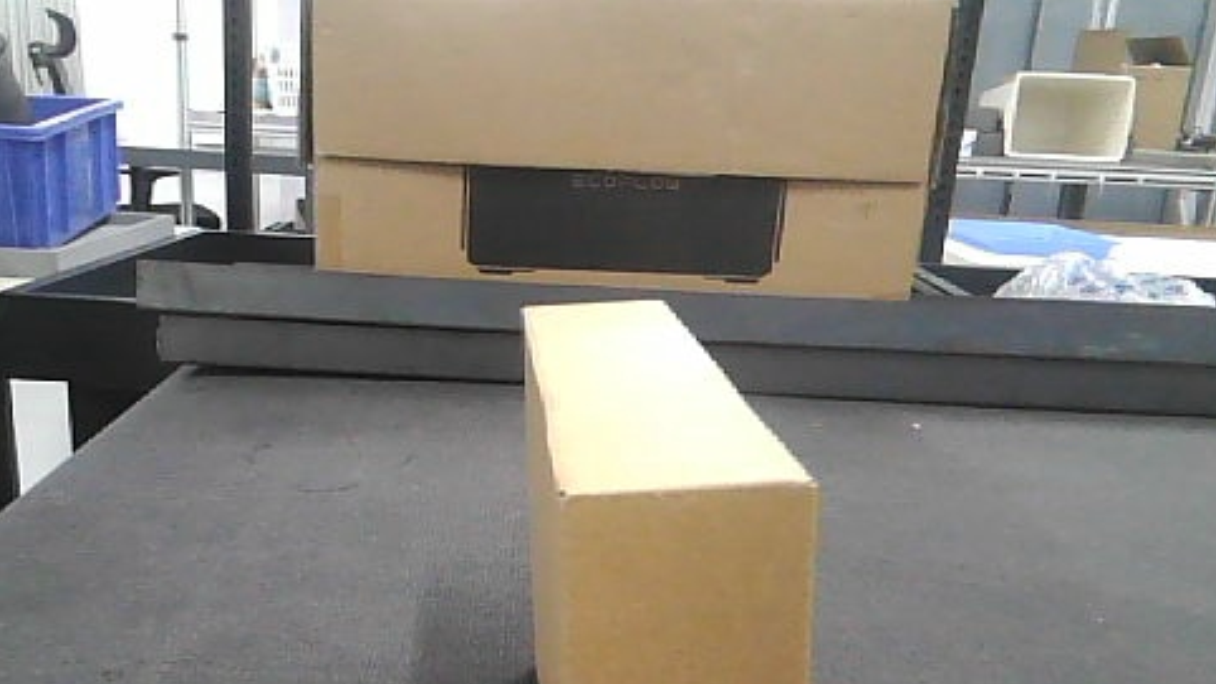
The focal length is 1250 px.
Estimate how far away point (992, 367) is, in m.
0.968
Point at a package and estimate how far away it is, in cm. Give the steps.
Location: (505, 127)
Opposite edges: (311, 119), (931, 148)
Span in pixels = √((931 - 311)² + (148 - 119)²) = 621 px
Actual span ≈ 46.8 cm
Distance from the camera = focal length · actual span / span in pixels = 1250 · 46.8 / 621 = 94.2 cm
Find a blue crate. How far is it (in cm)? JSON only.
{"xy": [1, 185], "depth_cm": 155.8}
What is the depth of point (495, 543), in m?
0.661
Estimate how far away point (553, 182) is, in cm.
95.8
